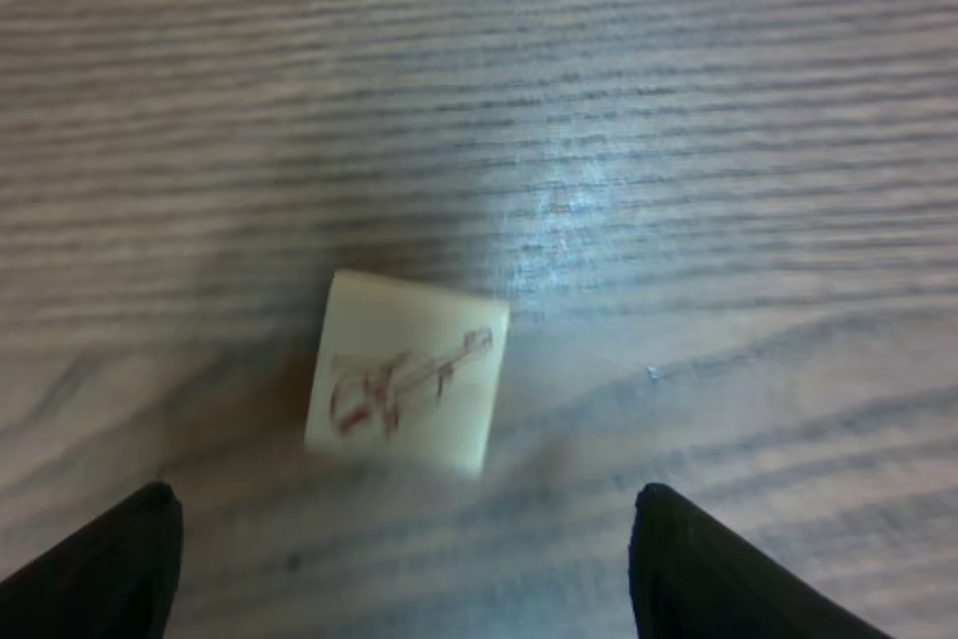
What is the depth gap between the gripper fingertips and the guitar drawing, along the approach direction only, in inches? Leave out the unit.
0.5
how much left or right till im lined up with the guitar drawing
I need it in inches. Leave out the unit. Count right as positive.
0.1
